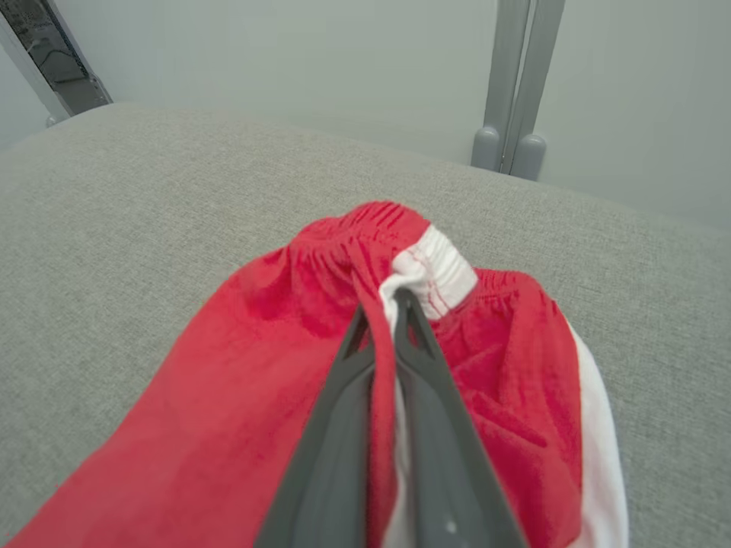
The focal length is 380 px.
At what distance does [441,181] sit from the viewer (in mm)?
280

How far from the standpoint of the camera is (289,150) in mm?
322

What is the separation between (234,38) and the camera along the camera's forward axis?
2.178 ft

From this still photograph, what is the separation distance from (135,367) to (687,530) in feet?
0.78

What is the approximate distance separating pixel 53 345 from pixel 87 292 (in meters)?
0.04

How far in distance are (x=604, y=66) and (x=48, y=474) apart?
60.8 centimetres

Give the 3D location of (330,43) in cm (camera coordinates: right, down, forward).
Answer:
(-5.5, -36.2, 58.7)

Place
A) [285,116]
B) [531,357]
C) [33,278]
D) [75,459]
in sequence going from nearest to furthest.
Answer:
[531,357], [75,459], [33,278], [285,116]

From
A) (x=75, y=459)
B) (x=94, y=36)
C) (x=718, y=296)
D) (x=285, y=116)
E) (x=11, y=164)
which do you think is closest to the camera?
(x=75, y=459)

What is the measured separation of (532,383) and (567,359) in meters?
0.02

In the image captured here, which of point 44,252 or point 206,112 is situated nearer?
point 44,252

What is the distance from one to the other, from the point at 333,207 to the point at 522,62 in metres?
0.40

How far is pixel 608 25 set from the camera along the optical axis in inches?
16.09

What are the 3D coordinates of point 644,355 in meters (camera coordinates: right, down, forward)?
(0.128, 0.038, 0.167)

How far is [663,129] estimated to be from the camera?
451mm

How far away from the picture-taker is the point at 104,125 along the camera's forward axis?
40.0cm

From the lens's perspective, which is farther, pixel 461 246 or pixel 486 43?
pixel 486 43

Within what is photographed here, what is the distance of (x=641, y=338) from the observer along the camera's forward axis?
6.84 inches

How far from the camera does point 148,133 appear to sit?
1.200ft

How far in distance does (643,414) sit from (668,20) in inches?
17.83

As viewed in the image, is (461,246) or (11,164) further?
(11,164)

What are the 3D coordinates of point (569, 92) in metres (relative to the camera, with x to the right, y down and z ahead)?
(0.265, -0.236, 0.477)

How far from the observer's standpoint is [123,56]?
0.83 m
